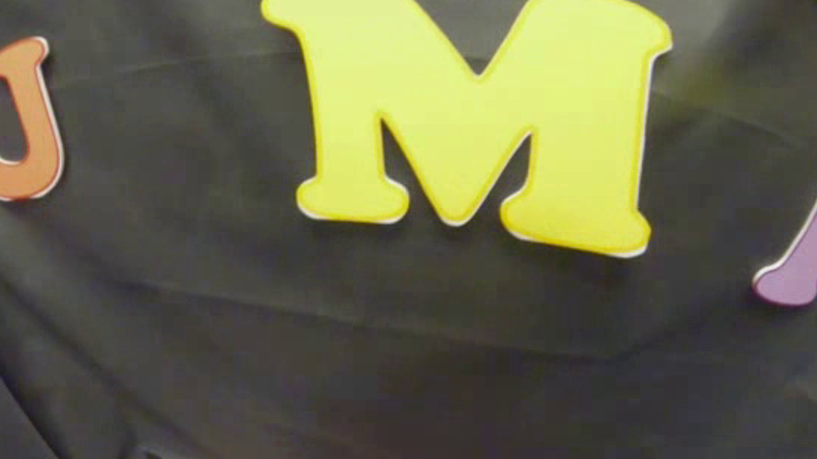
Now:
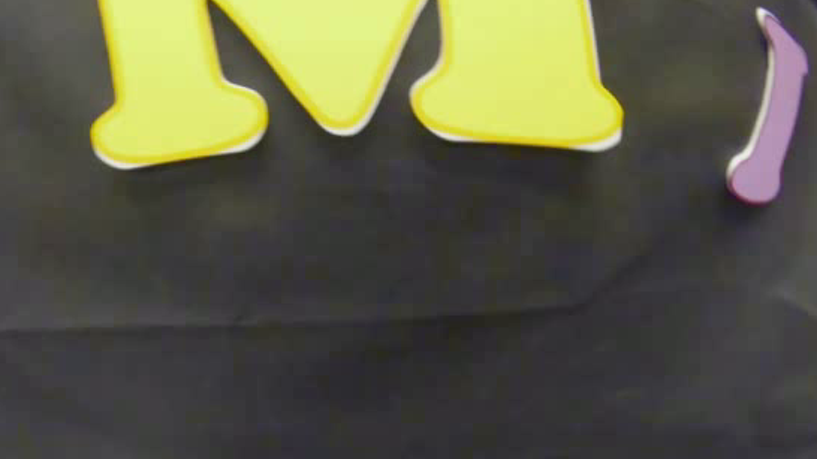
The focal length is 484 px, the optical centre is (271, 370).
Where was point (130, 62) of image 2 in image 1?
[328, 151]
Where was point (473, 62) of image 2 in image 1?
[547, 187]
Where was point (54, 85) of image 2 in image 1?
[270, 146]
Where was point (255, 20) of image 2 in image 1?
[409, 141]
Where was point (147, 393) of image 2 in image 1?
[289, 360]
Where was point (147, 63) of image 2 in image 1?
[338, 154]
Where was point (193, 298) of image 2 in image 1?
[339, 303]
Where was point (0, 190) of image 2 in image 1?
[218, 205]
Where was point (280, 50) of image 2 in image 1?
[423, 165]
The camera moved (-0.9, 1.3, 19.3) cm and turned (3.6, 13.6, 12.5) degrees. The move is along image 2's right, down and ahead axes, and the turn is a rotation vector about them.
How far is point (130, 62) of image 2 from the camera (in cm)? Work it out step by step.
Same point in image 1: (328, 151)
Lens distortion: too large to triangulate
Depth by eye ≈ 23.9 cm
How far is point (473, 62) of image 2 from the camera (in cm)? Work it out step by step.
Same point in image 1: (547, 187)
Lens distortion: too large to triangulate
Depth by eye ≈ 22.3 cm
